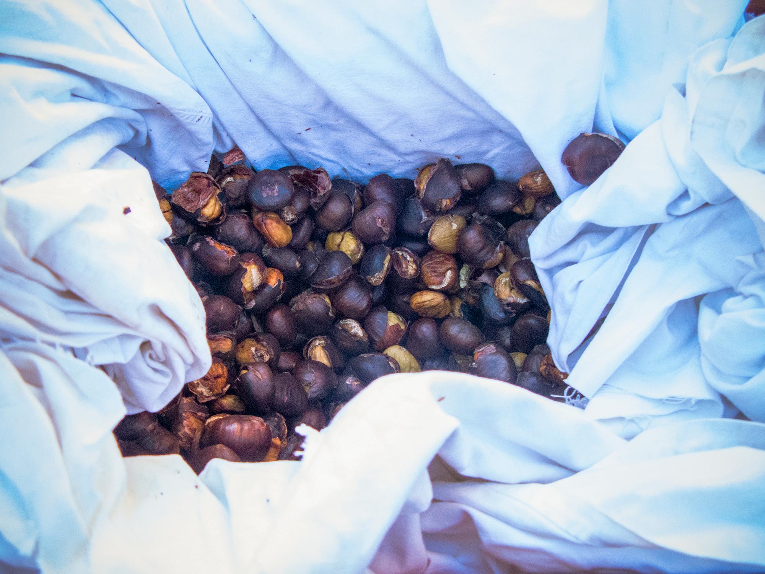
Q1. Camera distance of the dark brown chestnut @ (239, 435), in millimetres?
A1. The estimated depth of the dark brown chestnut @ (239, 435) from the camera is 303 millimetres.

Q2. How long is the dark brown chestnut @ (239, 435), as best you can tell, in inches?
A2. A ruler laid along the dark brown chestnut @ (239, 435) would read about 1.3 inches.

